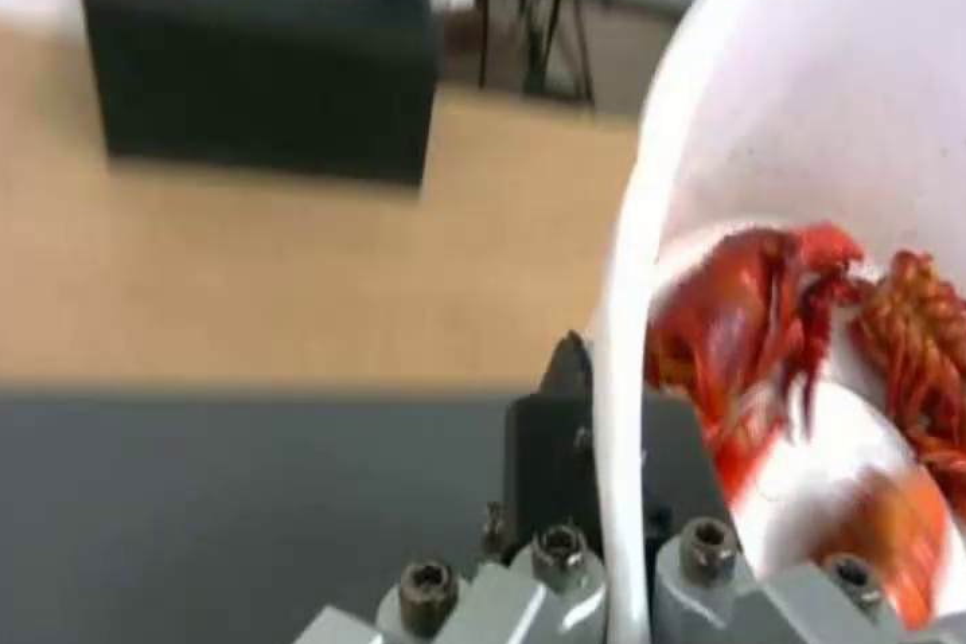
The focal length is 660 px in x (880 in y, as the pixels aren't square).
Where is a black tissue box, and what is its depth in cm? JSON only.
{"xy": [222, 65], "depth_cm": 41.6}
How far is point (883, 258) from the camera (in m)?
0.227
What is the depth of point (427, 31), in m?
0.449
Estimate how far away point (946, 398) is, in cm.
21.4
